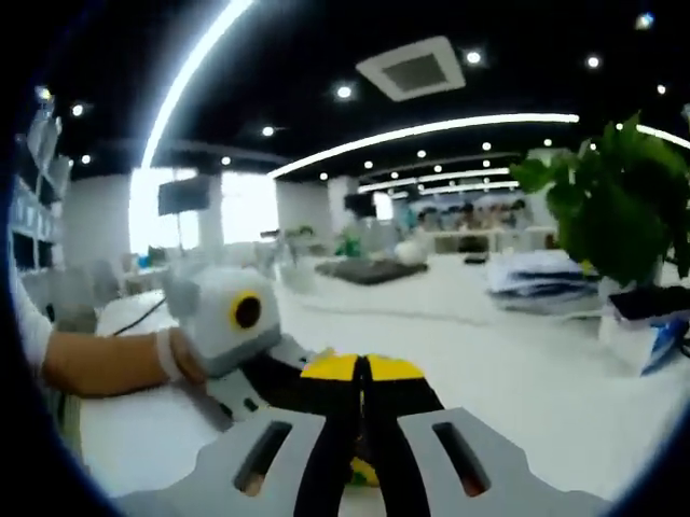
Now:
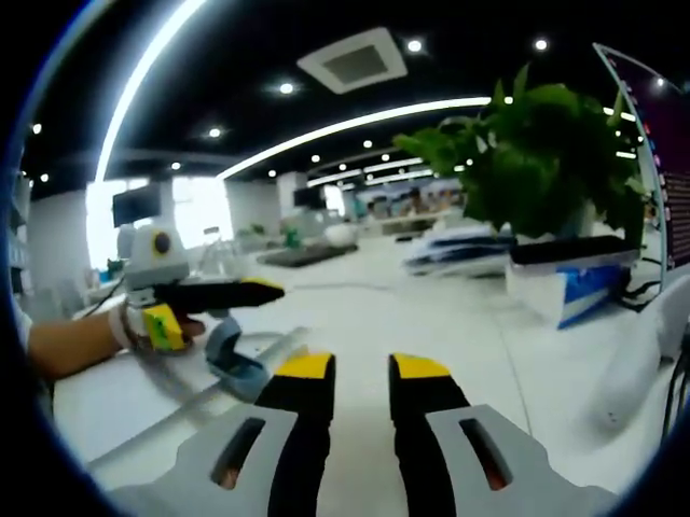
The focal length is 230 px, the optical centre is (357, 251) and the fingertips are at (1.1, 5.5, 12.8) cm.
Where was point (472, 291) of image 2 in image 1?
[564, 334]
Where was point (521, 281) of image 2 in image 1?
[623, 333]
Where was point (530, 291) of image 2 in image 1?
[619, 338]
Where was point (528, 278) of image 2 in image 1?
[632, 332]
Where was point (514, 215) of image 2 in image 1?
[615, 264]
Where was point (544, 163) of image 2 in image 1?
[643, 215]
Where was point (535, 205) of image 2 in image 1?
[634, 257]
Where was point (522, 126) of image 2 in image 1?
[619, 172]
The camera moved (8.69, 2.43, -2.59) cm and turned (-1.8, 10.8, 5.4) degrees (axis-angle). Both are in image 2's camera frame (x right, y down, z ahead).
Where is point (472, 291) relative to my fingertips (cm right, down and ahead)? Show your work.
Match in image 1: (564, 334)
Lens distortion: too large to triangulate
Depth: about 26.3 cm
Right of the camera: about 14.7 cm
Down from the camera: about 5.0 cm
Offset = (right, down, depth) - fingertips = (14.7, 5.0, 26.3) - (1.1, 5.5, 12.8) = (13.6, -0.5, 13.5) cm
Would the fingertips close on that exact spot? no
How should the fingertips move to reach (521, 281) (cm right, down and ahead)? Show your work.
Match in image 1: (623, 333)
Lens distortion: too large to triangulate
Depth: about 16.8 cm
Right of the camera: about 14.8 cm
Down from the camera: about 2.7 cm
Offset = (right, down, depth) - fingertips = (14.8, 2.7, 16.8) - (1.1, 5.5, 12.8) = (13.7, -2.8, 4.0) cm
Would the fingertips close on that exact spot? no
